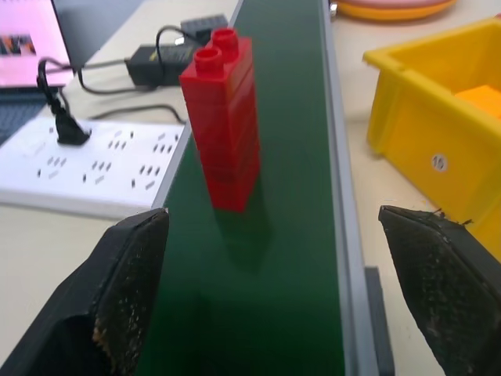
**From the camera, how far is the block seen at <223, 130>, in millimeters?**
121 mm

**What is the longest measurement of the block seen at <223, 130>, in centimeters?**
7.5 cm

